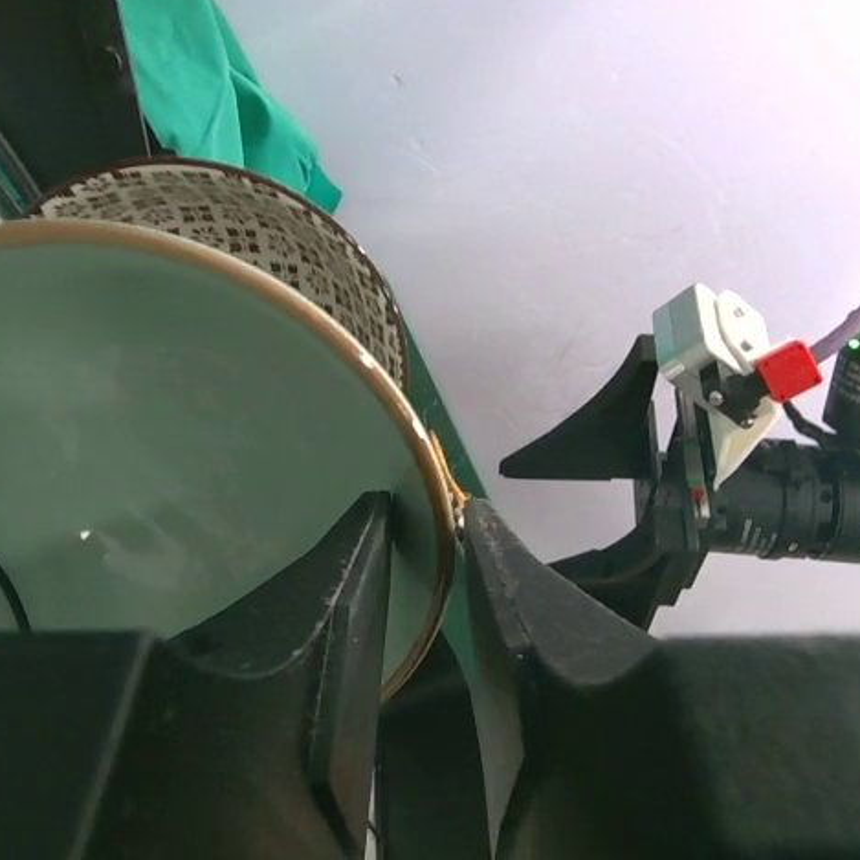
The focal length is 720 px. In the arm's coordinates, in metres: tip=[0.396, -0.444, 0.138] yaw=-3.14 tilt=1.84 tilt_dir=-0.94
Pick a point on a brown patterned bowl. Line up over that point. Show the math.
Brown patterned bowl: pixel (233, 209)
Spot straight below the gripper: (197, 613)
Gap right in the picture ≈ -0.076 m, ignoring height (the point only appears right of the landing spot because of the viewpoint)
Gap up in the picture ≈ 0.026 m
Picture right, in the arm's axes = (cos(yaw), sin(yaw)) = (cos(-3.14), sin(-3.14)) = (-1.000, -0.002)
Picture up, in the arm's axes = (-sin(yaw), cos(yaw)) = (0.002, -1.000)
Move = gap right * picture right + gap up * picture up = -0.076 * (-1.000, -0.002) + 0.026 * (0.002, -1.000) = (0.076, -0.026) m
Goal = tip + move = (0.396, -0.444) + (0.076, -0.026) = (0.472, -0.470) m
Length of the move = sqrt(0.076^2 + (-0.026)^2) = 0.080 m
Lined up already (within 0.02 m)? 0.080 >= 0.02, so no
